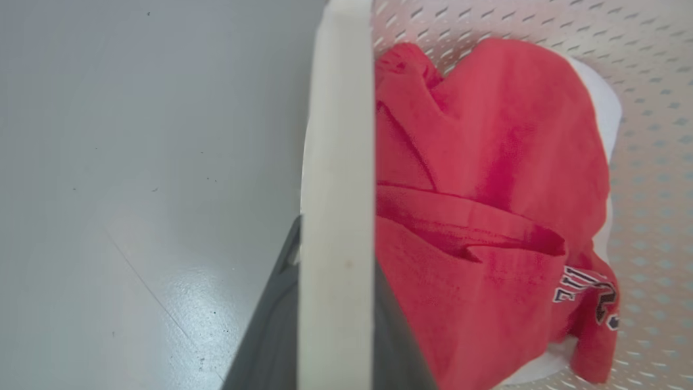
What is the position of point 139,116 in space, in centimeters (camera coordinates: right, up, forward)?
(-14.2, 5.4, 20.6)

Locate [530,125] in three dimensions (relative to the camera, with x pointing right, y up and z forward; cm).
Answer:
(9.9, 3.8, 17.3)

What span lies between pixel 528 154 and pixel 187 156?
210mm

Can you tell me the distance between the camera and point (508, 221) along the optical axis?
16.8 cm

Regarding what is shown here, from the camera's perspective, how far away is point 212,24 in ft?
0.697

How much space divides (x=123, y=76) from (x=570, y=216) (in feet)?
0.966

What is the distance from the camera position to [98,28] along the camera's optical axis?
19.5 cm

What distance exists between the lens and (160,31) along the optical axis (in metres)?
0.206

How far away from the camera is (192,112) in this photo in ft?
0.699

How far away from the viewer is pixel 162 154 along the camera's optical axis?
0.209 m

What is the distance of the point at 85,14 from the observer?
0.191m

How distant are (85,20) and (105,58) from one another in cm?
2.9

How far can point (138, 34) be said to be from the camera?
0.202 meters

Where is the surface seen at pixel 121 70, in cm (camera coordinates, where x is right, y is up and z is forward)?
(-15.4, 8.5, 20.1)

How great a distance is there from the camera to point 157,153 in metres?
0.209

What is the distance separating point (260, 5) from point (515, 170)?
199mm
